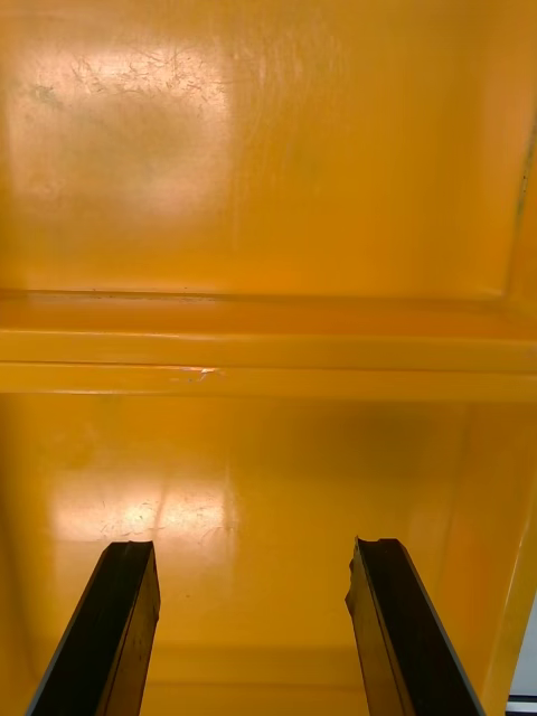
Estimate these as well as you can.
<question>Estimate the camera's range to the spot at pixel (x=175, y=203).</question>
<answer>9.3 inches</answer>
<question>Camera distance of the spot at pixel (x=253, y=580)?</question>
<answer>12.1 inches</answer>
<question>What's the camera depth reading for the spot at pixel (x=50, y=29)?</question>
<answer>8.3 inches</answer>
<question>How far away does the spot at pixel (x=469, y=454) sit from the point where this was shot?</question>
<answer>10.6 inches</answer>
